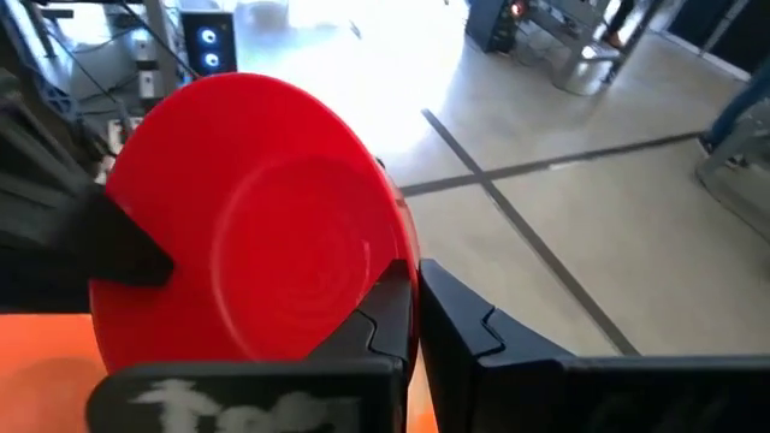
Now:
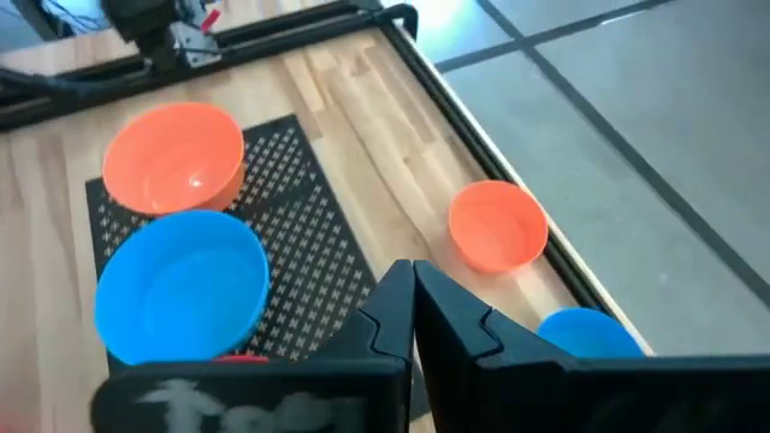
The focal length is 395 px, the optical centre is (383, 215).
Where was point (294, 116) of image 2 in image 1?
hidden
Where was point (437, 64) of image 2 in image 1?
[398, 188]
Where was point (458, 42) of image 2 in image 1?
[420, 169]
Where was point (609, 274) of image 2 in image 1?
hidden
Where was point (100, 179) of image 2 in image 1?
out of view
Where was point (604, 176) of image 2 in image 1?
[559, 318]
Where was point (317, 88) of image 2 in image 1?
hidden
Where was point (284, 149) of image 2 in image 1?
hidden
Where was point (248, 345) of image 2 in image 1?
out of view
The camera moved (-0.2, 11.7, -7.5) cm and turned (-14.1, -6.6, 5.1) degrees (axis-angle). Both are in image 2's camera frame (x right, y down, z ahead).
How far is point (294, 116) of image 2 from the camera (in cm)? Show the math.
Match in image 1: hidden, so can't triangulate
Estimated depth ~ 42.9 cm
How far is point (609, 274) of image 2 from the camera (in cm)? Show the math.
Match in image 1: hidden, so can't triangulate
Estimated depth ~ 137.6 cm
